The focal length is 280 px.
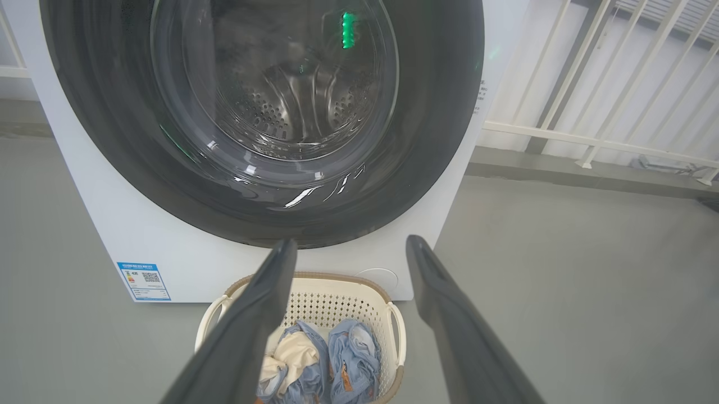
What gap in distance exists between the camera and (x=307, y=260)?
0.52 m

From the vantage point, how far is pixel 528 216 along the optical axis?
3.404 ft

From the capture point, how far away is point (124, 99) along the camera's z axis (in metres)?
0.31

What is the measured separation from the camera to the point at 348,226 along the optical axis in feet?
1.41

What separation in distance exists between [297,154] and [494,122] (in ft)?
4.04

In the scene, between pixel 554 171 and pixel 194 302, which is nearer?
pixel 194 302

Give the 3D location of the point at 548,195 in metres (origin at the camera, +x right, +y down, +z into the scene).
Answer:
(0.836, -0.004, 1.210)

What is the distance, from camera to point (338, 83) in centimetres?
38.7

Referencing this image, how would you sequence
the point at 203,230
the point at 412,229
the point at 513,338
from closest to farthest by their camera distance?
the point at 203,230 → the point at 412,229 → the point at 513,338

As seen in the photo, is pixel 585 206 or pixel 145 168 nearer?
pixel 145 168

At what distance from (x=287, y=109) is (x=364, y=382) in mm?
422

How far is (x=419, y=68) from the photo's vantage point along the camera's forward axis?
0.33 metres

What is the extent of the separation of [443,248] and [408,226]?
367 millimetres

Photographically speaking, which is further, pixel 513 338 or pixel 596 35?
pixel 596 35

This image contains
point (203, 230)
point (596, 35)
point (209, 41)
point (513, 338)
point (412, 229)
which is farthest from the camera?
point (596, 35)

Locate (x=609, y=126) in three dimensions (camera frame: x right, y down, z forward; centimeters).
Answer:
(120.8, -33.9, 129.6)

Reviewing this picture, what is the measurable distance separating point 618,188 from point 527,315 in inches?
45.04

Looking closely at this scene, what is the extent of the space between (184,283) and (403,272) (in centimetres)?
42.4

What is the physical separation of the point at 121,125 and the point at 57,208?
0.70m

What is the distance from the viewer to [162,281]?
1.650 feet

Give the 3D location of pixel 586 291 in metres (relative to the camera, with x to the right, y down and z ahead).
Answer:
(0.632, 0.264, 0.750)

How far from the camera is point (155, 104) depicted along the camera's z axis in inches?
13.15

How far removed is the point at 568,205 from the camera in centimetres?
116.0
